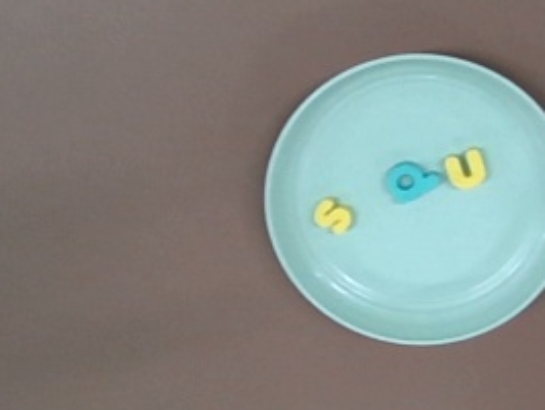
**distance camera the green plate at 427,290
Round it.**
Around 21 inches.

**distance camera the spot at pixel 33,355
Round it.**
Around 25 inches.

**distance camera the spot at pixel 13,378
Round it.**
Around 25 inches.

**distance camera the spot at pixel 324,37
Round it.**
Around 20 inches.

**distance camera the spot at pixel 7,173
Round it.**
Around 23 inches.

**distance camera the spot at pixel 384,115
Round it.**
Around 20 inches.

